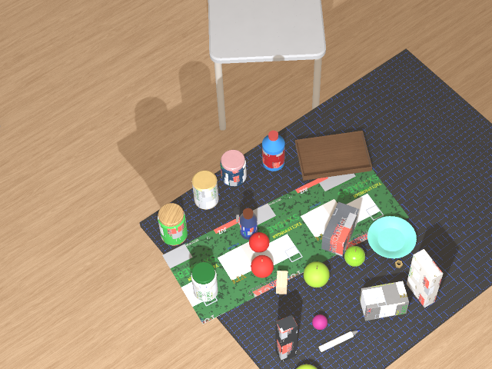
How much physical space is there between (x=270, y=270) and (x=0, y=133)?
69.35 inches

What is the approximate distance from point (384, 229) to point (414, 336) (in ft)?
1.135

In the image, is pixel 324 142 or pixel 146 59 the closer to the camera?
pixel 324 142

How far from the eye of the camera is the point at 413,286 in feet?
9.346

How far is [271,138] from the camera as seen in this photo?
3004mm

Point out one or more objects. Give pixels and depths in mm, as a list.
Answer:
- can (205, 189): 2954 mm
- ball (320, 322): 2791 mm

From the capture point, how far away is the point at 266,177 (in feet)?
10.181

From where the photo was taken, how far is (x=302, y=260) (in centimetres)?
294.2

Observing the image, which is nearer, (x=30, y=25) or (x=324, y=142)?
(x=324, y=142)

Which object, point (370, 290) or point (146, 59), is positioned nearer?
point (370, 290)

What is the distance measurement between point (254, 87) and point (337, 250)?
1502mm

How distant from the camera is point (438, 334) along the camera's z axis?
11.973 feet

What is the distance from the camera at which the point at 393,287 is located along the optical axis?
280.5cm

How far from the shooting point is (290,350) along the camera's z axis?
2734mm

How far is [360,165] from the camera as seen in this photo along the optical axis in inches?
122.54

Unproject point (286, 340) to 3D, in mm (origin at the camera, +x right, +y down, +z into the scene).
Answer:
(106, 410, 2663)

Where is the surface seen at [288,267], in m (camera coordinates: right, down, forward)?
(0.124, 0.240, 2.931)

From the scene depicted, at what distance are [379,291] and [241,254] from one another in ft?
1.390
